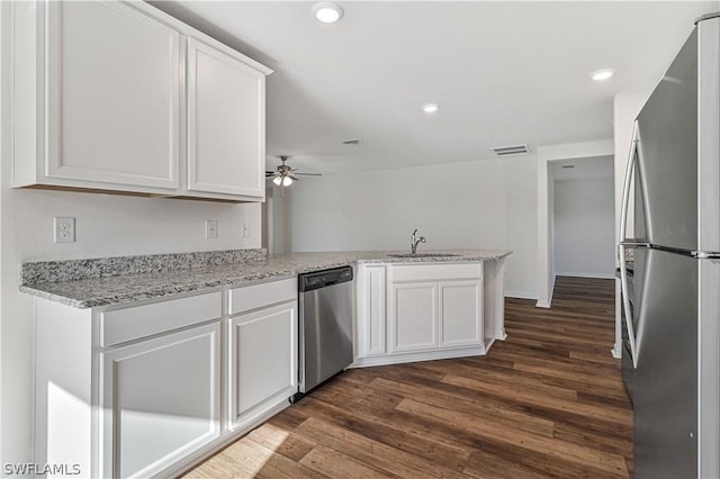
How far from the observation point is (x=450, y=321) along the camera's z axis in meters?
2.90

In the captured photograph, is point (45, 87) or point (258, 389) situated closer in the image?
point (45, 87)

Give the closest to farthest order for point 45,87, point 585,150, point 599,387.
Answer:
point 45,87 → point 599,387 → point 585,150

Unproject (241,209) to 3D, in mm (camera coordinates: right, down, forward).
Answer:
(-892, -224, 2486)

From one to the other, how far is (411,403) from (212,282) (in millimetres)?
1486

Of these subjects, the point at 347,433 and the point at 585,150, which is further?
the point at 585,150

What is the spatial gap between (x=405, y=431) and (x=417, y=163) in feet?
16.4

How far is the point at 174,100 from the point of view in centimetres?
171

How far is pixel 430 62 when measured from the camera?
2318 millimetres

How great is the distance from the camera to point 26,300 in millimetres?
1460

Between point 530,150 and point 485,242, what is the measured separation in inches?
65.8

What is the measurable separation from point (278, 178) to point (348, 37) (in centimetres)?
300

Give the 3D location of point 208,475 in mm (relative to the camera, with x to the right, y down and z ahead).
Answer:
(-705, 1098, 1542)

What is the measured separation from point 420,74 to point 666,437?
243 cm

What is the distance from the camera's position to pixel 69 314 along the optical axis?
1.28 m

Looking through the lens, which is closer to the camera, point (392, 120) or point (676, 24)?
point (676, 24)

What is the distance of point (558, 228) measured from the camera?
8117mm

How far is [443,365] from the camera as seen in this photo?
9.23 feet

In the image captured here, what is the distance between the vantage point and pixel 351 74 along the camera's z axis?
2496 millimetres

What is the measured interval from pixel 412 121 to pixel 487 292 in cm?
201

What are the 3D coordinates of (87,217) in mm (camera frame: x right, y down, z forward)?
(-1381, -111, 1676)

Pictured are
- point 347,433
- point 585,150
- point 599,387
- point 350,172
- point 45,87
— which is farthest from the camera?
point 350,172

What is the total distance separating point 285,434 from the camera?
1846mm
